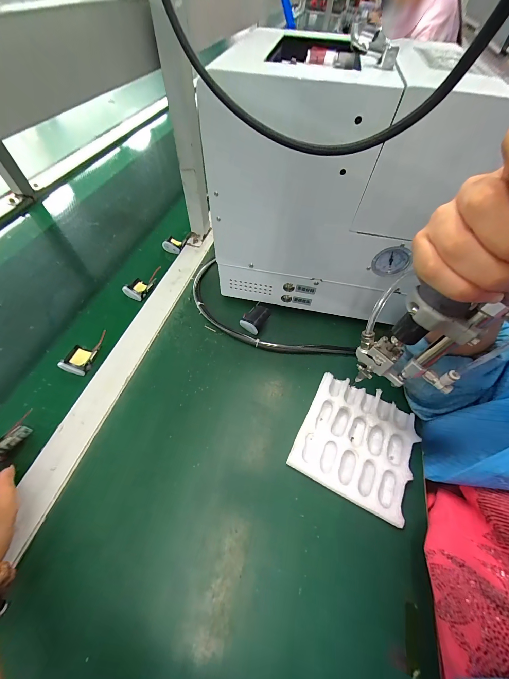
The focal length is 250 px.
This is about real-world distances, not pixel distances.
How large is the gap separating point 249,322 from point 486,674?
0.366m

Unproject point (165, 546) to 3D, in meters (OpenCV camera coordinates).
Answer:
(-0.091, 0.212, 0.258)

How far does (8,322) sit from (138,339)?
0.235m

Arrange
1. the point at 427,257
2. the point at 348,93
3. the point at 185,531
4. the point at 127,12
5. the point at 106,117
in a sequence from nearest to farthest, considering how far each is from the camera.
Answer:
the point at 427,257 → the point at 348,93 → the point at 185,531 → the point at 127,12 → the point at 106,117

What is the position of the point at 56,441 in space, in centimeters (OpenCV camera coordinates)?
(-24.2, 12.5, 30.7)

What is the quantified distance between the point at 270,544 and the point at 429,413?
0.783 ft

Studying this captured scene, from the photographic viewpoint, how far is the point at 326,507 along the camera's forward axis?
0.913 ft

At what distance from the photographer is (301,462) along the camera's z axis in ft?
0.952

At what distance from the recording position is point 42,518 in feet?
0.874

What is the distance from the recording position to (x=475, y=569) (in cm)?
21.0

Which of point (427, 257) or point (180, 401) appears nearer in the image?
point (427, 257)

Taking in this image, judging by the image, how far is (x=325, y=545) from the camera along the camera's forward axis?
10.36 inches

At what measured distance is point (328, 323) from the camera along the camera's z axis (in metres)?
0.424

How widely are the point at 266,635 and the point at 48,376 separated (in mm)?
402

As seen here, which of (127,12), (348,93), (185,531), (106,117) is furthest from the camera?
(106,117)

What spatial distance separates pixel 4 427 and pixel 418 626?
0.508 meters

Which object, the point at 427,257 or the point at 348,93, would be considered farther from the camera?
the point at 348,93

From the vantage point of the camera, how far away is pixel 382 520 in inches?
10.57

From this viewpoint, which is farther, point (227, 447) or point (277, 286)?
point (277, 286)

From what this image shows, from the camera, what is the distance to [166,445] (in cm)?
31.0

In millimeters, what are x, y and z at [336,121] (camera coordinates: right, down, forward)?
(70, -187, 215)

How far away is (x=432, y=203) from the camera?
0.838 ft

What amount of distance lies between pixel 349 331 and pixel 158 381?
31.1cm
